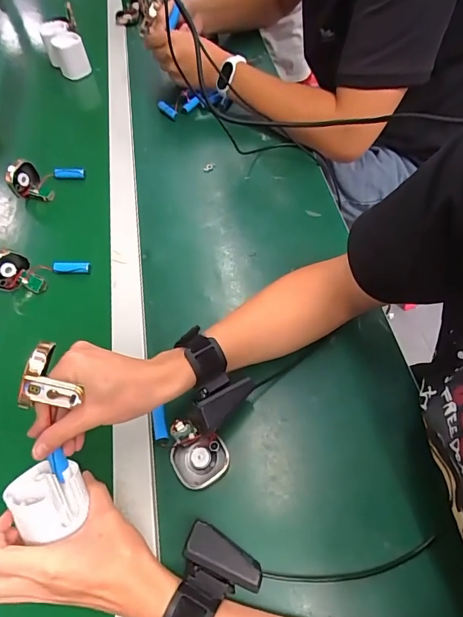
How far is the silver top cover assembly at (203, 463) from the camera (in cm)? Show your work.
Edge pixels: (170, 462), (229, 462)
Actual size ≈ 6.0 cm
Size in the image = 229 − 170 = 59 px
Focal length ≈ 400 px
Depth = focal length × actual size ÷ size in the image = 400 × 6.0 ÷ 59 = 40.7 cm
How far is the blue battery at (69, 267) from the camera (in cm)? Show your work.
Edge pixels: (52, 267), (90, 268)
Actual size ≈ 5.4 cm
Size in the image = √((90 − 52)² + (268 − 267)²) = 38 px
Depth = focal length × actual size ÷ size in the image = 400 × 5.4 ÷ 38 = 56.8 cm
